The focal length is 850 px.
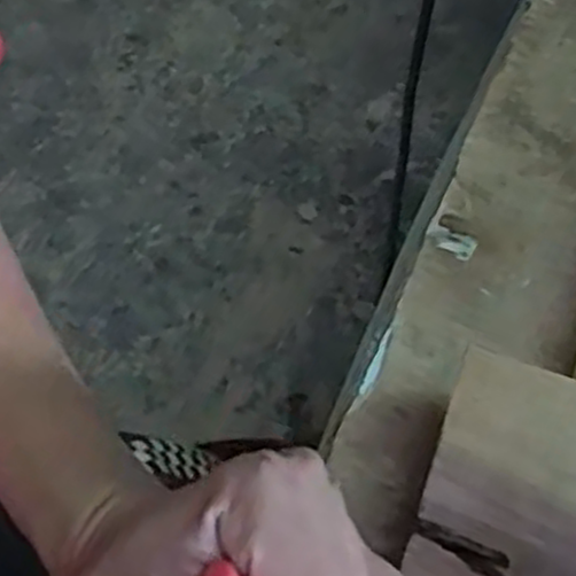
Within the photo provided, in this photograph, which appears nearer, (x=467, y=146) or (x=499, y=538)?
(x=499, y=538)

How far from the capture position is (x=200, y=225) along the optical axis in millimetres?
1379

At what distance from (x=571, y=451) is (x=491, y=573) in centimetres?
5.6

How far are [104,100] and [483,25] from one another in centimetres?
68.2

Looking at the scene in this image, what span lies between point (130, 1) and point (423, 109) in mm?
658

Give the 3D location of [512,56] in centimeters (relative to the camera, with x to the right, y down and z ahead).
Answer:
(14.2, -14.6, 51.9)

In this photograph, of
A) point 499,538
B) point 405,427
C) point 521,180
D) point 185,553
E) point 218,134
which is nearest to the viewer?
point 185,553

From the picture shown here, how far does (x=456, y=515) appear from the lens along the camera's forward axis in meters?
0.339

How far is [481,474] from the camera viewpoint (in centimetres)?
34.2

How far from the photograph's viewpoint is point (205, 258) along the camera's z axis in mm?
1359

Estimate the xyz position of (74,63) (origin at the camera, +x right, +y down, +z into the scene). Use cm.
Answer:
(-39.3, -41.3, 157.3)

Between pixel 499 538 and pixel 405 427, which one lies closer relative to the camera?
pixel 499 538

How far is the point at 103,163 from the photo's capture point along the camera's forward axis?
4.930ft

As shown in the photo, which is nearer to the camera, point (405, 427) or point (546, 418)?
point (546, 418)

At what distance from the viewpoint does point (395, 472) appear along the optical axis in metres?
0.426

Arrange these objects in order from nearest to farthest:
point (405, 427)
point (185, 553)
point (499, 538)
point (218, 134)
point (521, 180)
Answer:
point (185, 553) < point (499, 538) < point (405, 427) < point (521, 180) < point (218, 134)

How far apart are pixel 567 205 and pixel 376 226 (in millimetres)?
884

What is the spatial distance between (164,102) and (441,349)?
118.4 cm

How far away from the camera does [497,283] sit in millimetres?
456

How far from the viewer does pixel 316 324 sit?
131.7 centimetres

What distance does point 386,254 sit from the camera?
1.324 metres

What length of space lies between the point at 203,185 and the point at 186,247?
0.119 metres

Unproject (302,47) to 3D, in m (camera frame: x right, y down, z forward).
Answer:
(0.024, -0.437, 1.515)
